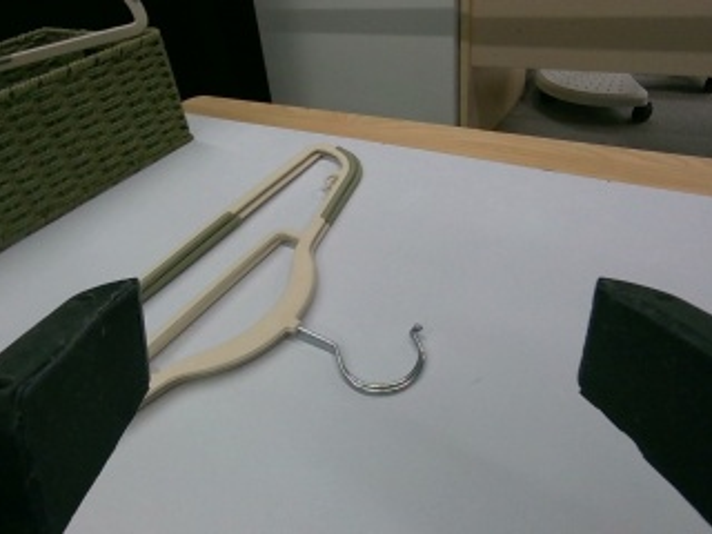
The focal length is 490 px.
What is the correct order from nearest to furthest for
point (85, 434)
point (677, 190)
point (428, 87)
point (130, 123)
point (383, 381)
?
point (85, 434), point (383, 381), point (677, 190), point (130, 123), point (428, 87)

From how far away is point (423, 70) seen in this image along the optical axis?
1.508 metres

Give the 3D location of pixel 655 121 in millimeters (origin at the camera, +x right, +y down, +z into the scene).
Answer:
(996, -488, 1687)

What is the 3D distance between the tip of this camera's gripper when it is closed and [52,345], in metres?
0.065

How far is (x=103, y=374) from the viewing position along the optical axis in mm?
73

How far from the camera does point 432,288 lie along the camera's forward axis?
313mm

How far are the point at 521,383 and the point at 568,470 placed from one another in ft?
0.155

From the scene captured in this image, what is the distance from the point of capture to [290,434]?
242 millimetres

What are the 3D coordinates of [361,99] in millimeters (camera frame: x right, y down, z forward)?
(16, -583, 1684)

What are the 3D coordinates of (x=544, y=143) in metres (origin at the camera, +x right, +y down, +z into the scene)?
(0.178, -0.118, 0.475)

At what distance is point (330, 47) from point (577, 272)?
5.008 feet

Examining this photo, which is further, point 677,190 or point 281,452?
point 677,190

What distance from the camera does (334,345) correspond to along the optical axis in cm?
28.1

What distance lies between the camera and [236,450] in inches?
9.34

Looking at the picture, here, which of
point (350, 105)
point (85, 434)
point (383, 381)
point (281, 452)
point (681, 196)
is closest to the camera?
point (85, 434)

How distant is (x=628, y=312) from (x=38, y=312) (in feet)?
1.241

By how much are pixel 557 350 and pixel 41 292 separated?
363 millimetres

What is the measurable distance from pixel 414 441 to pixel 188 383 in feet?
0.435

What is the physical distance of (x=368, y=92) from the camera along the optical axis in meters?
1.654

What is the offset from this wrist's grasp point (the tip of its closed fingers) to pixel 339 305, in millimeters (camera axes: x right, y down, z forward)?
(-11, 18, 197)

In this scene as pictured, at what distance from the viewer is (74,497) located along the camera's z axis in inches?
2.58

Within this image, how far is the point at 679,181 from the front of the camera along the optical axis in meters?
0.400

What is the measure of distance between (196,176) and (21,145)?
15.4 cm

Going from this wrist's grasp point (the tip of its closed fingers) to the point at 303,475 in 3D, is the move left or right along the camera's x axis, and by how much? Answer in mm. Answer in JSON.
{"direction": "left", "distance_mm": 25}

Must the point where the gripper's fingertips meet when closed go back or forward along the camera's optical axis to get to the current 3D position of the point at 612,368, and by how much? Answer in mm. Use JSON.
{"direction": "back", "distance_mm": 26}

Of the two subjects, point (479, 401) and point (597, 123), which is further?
point (597, 123)

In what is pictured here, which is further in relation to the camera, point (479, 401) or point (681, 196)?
point (681, 196)
